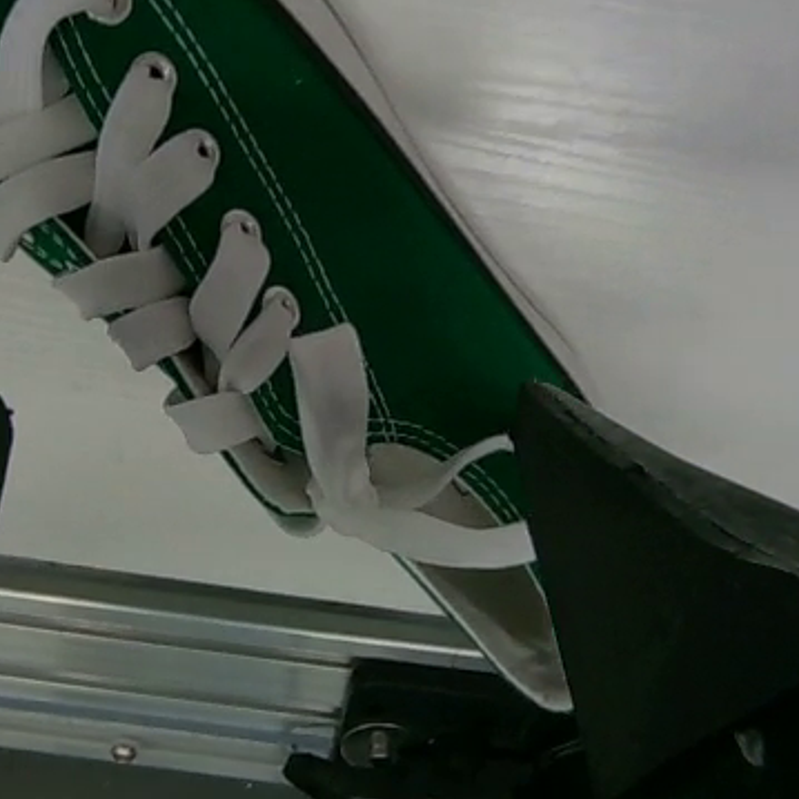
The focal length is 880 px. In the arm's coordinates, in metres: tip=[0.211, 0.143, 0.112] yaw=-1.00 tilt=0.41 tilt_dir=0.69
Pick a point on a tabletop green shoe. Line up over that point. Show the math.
Tabletop green shoe: pixel (310, 285)
Going straight down, the gripper lands at: (268, 342)
Offset right in the picture ≈ 0.008 m
Offset up in the picture ≈ 0.005 m
Picture right, in the arm's axes = (cos(yaw), sin(yaw)) = (cos(-1.00), sin(-1.00)) = (0.540, -0.841)
Picture up, in the arm's axes = (-sin(yaw), cos(yaw)) = (0.841, 0.540)
Move = offset right * picture right + offset up * picture up = 0.008 * (0.540, -0.841) + 0.005 * (0.841, 0.540) = (0.009, -0.004) m
Goal = tip + move = (0.211, 0.143) + (0.009, -0.004) = (0.220, 0.139) m
Distance to move = sqrt(0.009^2 + (-0.004)^2) = 0.010 m
Lined up already (within 0.02 m)? 0.010 < 0.02, so yes
